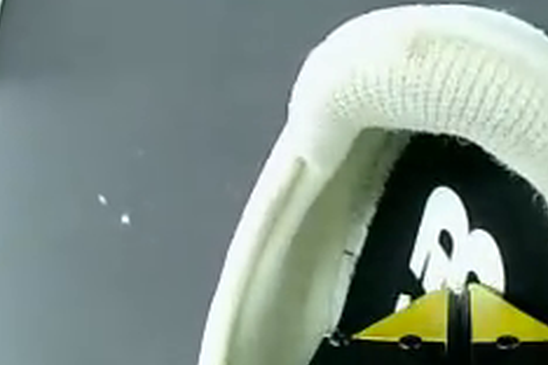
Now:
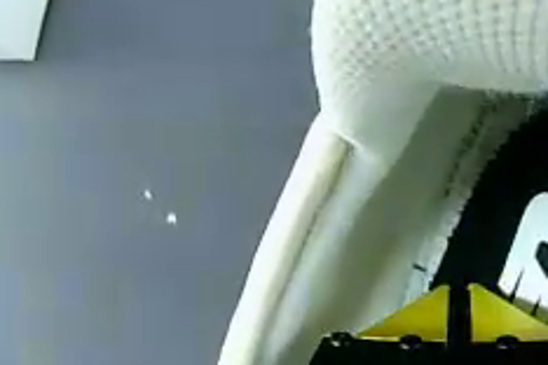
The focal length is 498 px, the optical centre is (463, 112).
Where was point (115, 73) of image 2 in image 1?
[68, 88]
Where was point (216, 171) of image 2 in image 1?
[168, 177]
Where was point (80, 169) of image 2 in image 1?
[38, 180]
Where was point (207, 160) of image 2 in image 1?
[159, 166]
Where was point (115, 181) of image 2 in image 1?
[73, 190]
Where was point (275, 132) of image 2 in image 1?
[220, 139]
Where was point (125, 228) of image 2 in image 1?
[85, 233]
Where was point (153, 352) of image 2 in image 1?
[119, 348]
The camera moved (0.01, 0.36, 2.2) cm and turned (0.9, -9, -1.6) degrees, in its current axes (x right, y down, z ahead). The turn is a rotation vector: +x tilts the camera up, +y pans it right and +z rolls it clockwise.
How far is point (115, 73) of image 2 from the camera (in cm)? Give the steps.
In image 1: (68, 88)
Lens distortion: too large to triangulate
Depth ~ 16.8 cm
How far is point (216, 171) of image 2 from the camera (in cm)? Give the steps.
In image 1: (168, 177)
Lens distortion: too large to triangulate
Depth ~ 15.4 cm
